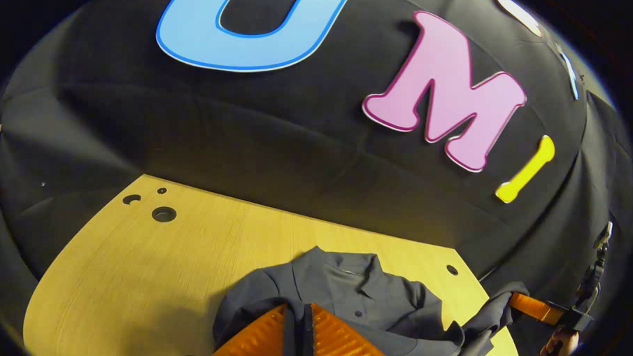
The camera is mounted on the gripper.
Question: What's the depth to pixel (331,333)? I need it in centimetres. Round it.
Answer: Its depth is about 9 cm.

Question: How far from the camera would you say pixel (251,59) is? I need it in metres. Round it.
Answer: Maybe 0.28 m.

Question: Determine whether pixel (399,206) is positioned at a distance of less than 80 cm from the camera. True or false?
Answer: True

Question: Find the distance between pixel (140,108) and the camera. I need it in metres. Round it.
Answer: Around 0.32 m.

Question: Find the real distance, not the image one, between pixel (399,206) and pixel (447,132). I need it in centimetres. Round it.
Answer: Around 24 cm.

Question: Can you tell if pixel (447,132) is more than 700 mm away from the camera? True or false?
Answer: False

